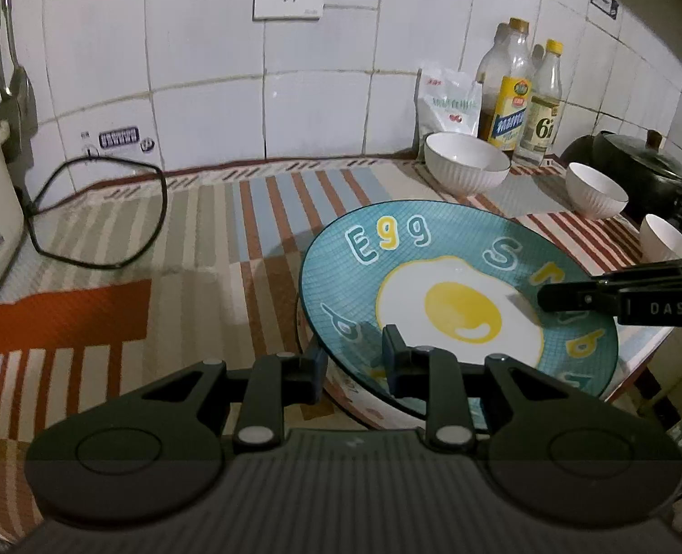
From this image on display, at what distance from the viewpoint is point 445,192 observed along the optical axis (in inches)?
16.91

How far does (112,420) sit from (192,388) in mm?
28

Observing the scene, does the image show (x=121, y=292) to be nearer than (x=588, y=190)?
Yes

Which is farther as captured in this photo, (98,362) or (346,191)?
(346,191)

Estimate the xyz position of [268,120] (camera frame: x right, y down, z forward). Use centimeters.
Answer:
(-10.2, -21.4, 42.3)

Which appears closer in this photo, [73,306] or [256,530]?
[256,530]

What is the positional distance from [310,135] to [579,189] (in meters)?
0.413

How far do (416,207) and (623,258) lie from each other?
36.7cm

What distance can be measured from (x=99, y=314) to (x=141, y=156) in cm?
25.4

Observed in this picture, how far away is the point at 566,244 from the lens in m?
0.366

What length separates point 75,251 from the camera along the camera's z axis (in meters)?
0.296

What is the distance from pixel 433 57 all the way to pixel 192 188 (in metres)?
0.394

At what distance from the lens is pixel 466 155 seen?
0.443 metres

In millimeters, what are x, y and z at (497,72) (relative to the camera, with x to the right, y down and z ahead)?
(244, -317, 415)

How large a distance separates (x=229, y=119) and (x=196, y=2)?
0.565 feet

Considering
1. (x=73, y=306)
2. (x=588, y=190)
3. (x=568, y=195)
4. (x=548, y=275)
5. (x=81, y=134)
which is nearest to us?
(x=548, y=275)

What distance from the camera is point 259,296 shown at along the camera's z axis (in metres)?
0.282

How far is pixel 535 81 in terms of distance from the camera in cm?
44.5

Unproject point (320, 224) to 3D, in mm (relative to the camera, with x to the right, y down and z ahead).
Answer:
(-22, -56, 357)

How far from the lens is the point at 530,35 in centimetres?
40.7

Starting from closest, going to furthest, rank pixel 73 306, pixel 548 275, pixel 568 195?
1. pixel 548 275
2. pixel 73 306
3. pixel 568 195

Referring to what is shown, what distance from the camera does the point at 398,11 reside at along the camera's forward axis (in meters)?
0.352

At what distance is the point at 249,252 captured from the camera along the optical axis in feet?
1.047
